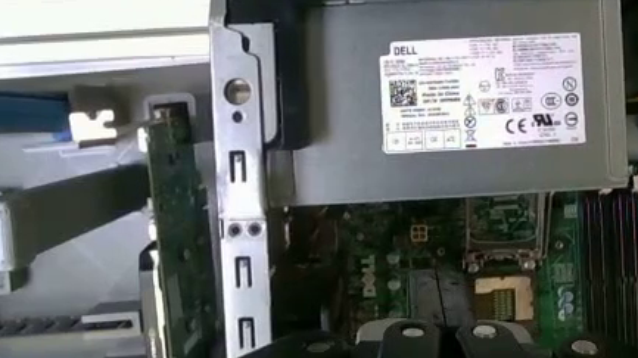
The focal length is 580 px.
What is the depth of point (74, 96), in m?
0.336
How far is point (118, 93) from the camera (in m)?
0.370
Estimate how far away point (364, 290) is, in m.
0.366
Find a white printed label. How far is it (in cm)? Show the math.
Pixel: (481, 92)
Edges: (382, 98), (583, 88)
Apparent span = sqrt((583 - 382)^2 + (98 - 88)^2) = 201 px
Real span ≈ 7.7 cm
Distance = focal length * real span / apparent span = 580 * 7.7 / 201 = 22.2 cm
